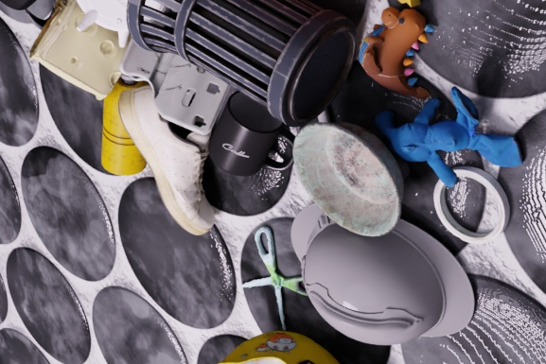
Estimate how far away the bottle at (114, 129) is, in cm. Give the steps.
Edge pixels: (123, 82), (123, 175)
Physical span ≈ 13.8 cm
Span in pixels = 175 - 82 = 93 px
Focal length ≈ 870 px
Depth = focal length · physical span / span in pixels = 870 · 13.8 / 93 = 129.1 cm
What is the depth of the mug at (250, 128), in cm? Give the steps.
Edge pixels: (262, 104), (225, 172)
Physical span ≈ 10.2 cm
Span in pixels = √((262 - 225)² + (172 - 104)²) = 77 px
Depth = focal length · physical span / span in pixels = 870 · 10.2 / 77 = 115.2 cm
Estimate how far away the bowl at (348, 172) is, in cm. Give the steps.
Edge pixels: (355, 125), (355, 234)
Physical span ≈ 12.7 cm
Span in pixels = 234 - 125 = 109 px
Depth = focal length · physical span / span in pixels = 870 · 12.7 / 109 = 101.4 cm
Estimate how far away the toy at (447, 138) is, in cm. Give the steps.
Edge pixels: (375, 118), (520, 162)
Physical span ≈ 16.7 cm
Span in pixels = √((520 - 375)² + (162 - 118)²) = 152 px
Depth = focal length · physical span / span in pixels = 870 · 16.7 / 152 = 95.6 cm
